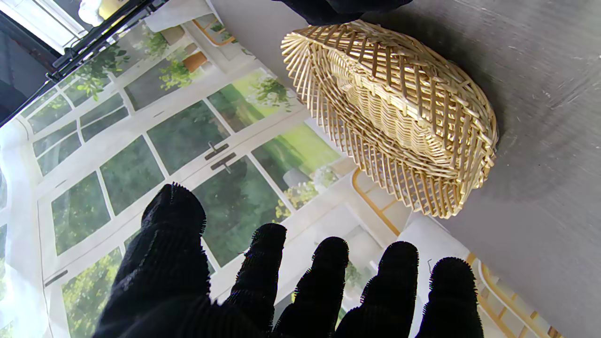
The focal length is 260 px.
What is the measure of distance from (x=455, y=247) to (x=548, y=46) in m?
0.407

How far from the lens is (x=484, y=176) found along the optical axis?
23.7cm

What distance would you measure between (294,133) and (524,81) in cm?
52.8

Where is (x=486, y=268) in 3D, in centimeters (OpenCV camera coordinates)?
(34.2, 15.8, 45.2)

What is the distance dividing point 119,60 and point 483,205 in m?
1.237

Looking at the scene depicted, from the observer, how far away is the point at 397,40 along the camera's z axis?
238 millimetres

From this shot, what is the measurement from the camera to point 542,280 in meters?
0.324

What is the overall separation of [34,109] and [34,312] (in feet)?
2.599

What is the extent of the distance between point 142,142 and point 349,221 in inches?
25.84

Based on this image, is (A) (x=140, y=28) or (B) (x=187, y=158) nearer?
(B) (x=187, y=158)

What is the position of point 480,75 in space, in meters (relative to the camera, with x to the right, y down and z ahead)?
(0.156, -0.087, 0.212)

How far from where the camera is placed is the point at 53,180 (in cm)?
79.3

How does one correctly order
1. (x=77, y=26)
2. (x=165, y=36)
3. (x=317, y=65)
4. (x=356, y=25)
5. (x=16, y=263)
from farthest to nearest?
(x=77, y=26) → (x=165, y=36) → (x=16, y=263) → (x=317, y=65) → (x=356, y=25)

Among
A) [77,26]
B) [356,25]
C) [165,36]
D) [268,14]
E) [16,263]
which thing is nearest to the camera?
[356,25]

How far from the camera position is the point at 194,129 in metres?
0.765

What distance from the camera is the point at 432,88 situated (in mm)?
205

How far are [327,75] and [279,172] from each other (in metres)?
0.297

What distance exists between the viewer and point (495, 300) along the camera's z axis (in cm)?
44.0

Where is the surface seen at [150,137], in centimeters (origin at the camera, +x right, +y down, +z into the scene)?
(-44.0, -12.8, 78.4)

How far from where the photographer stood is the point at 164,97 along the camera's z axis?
2.788 feet

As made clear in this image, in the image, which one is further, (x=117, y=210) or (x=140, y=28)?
(x=140, y=28)

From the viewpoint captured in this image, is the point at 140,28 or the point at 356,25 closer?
the point at 356,25

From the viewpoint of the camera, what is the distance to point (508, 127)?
0.221 meters
